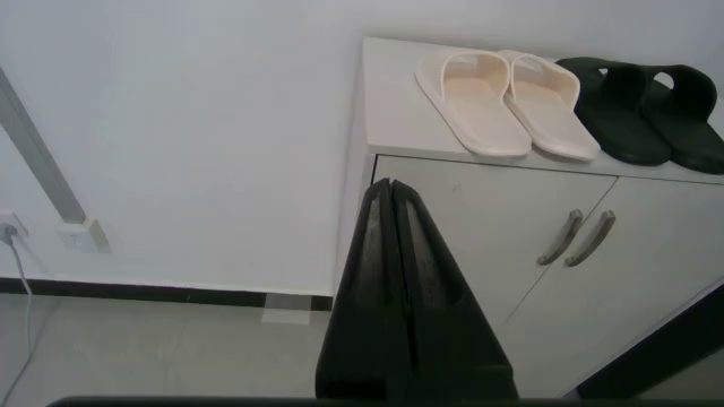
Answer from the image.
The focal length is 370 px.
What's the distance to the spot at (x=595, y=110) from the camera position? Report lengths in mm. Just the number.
461
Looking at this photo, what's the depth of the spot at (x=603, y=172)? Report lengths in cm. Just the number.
40
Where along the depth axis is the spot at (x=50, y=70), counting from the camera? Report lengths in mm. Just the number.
626
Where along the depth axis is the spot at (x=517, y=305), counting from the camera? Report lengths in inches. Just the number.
23
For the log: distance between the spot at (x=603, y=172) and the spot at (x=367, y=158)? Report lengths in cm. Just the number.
26
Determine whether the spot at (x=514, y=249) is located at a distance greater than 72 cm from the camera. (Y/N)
N
